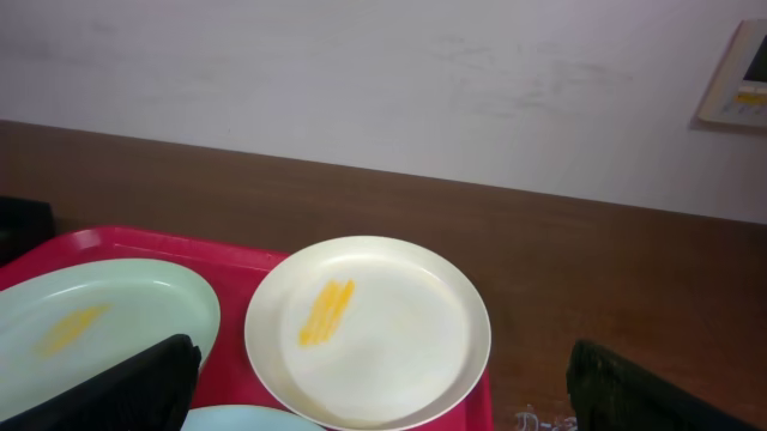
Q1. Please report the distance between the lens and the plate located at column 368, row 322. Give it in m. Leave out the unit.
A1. 0.319

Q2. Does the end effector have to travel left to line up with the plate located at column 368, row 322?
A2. Yes.

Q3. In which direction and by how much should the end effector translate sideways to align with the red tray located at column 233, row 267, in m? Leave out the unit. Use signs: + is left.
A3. +0.145

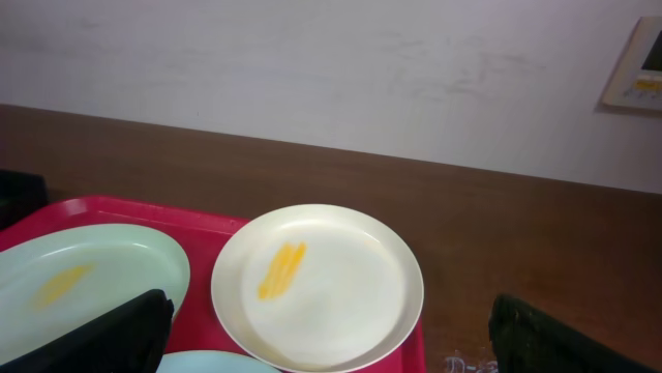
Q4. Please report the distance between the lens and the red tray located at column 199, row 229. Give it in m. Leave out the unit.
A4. 0.382

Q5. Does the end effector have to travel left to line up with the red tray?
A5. Yes.

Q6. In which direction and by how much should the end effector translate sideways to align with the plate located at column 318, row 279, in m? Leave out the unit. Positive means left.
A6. +0.011

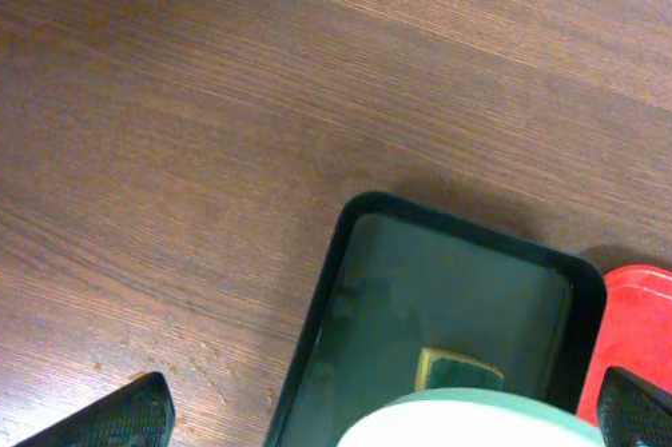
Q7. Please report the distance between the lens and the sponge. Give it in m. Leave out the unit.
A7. 0.297

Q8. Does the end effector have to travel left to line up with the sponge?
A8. No.

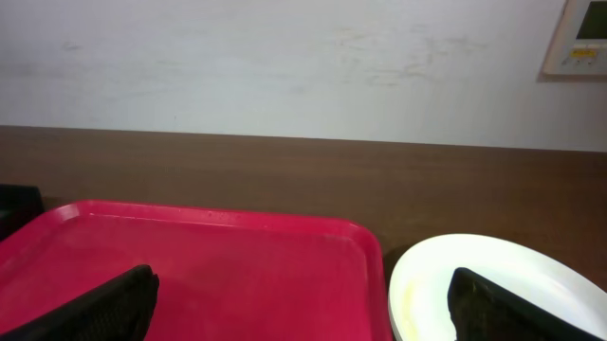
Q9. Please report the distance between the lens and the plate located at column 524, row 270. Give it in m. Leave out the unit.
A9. 0.296

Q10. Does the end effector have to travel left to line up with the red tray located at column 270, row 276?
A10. Yes.

